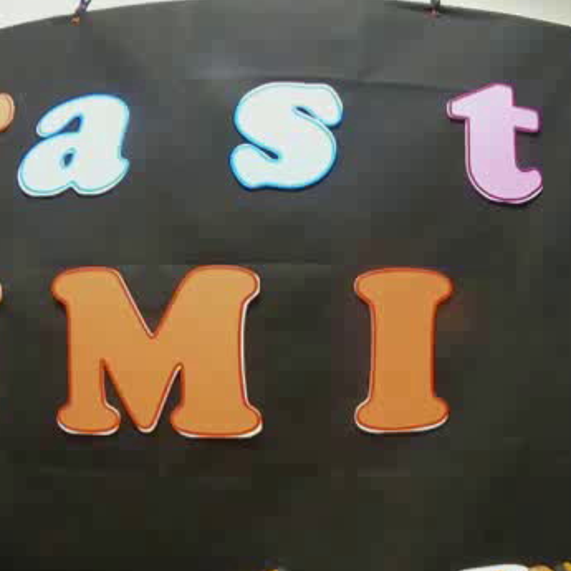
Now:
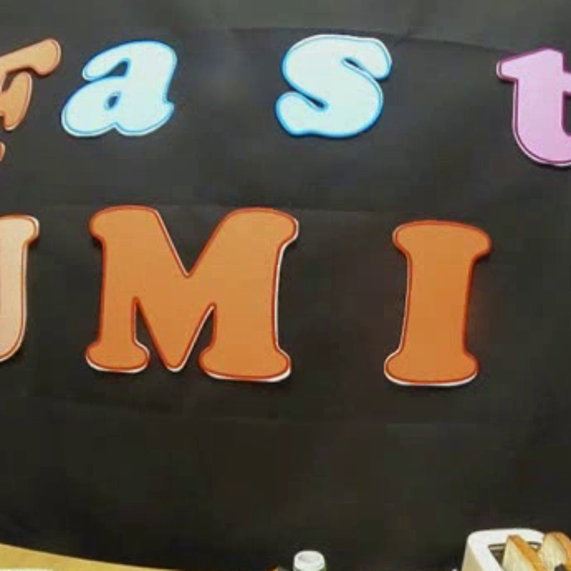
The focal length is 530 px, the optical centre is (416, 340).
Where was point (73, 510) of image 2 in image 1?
[59, 570]
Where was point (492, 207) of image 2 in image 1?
[451, 250]
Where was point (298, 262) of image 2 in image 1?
[261, 317]
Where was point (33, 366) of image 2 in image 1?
[6, 430]
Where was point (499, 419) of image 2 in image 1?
[472, 460]
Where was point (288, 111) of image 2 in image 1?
[243, 164]
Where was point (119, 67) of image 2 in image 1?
[73, 122]
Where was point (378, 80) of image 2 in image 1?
[330, 127]
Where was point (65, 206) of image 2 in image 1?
[26, 268]
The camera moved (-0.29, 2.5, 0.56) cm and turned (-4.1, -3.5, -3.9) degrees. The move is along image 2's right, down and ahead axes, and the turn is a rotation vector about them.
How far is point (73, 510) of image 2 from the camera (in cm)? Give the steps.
In image 1: (59, 570)
Lens distortion: too large to triangulate
Depth ~ 80.7 cm
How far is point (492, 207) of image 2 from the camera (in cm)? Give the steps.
In image 1: (451, 250)
Lens distortion: too large to triangulate
Depth ~ 88.4 cm
